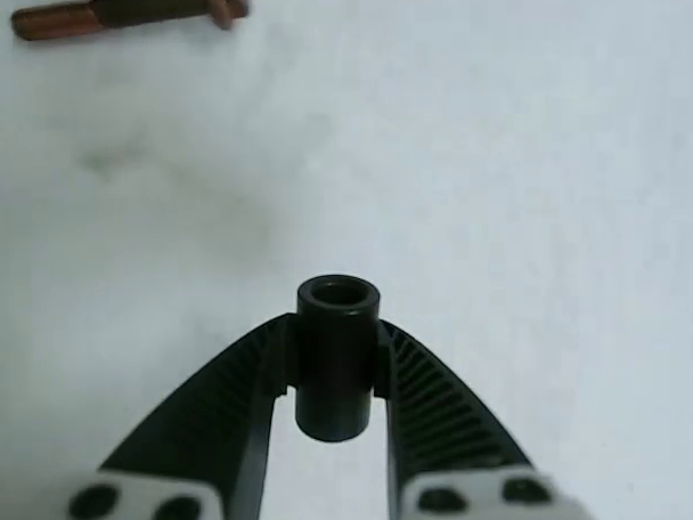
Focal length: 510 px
Input: Is the sleeve located at (339,380) less than 28 centimetres from the camera?
Output: yes
Input: From the camera, how far is the spot at (579,323)?
Output: around 18.3 centimetres
Input: Looking at this photo, what's the depth of the spot at (221,415)?
Output: around 9.5 centimetres
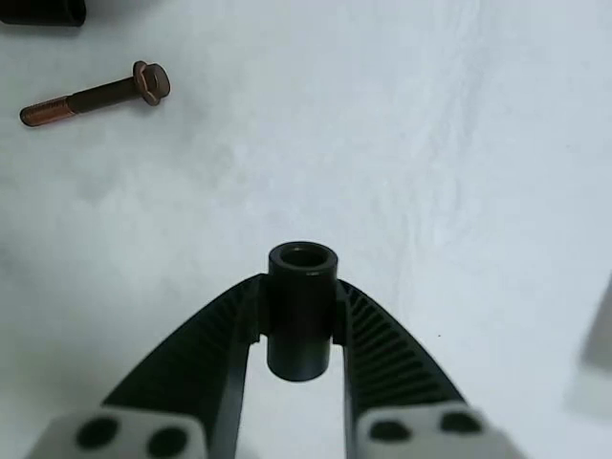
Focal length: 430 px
Input: Is the black cylindrical sleeve located at (301,320) less than 30 centimetres from the camera?
Output: yes
Input: From the camera, how far is the spot at (579,252)?
Output: around 23.3 centimetres
Input: Looking at this photo, what's the depth of the spot at (288,181)?
Output: around 22.5 centimetres
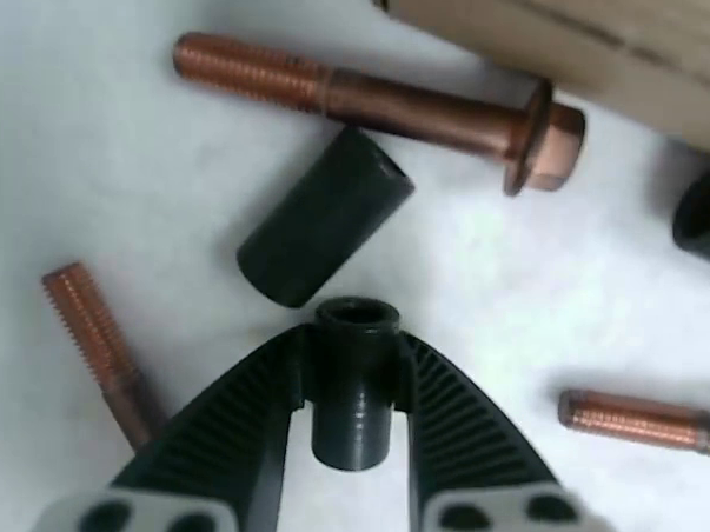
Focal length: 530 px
Input: Is the flanged bolt located at (373,97) less than 6 centimetres from the camera?
Output: no
Input: From the camera, how far is the white counter located at (480,284)?
Output: around 10.9 centimetres
Input: Looking at this photo, what's the depth of the loose sleeve located at (327,218)?
Output: around 9.9 centimetres
